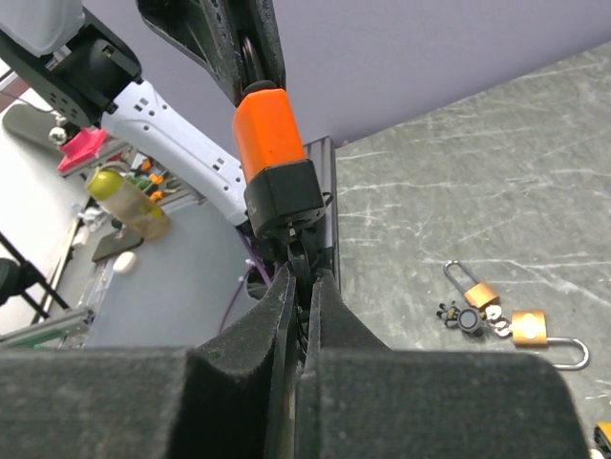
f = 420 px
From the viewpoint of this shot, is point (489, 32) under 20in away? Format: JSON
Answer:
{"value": false}
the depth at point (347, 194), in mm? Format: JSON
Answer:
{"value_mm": 687}
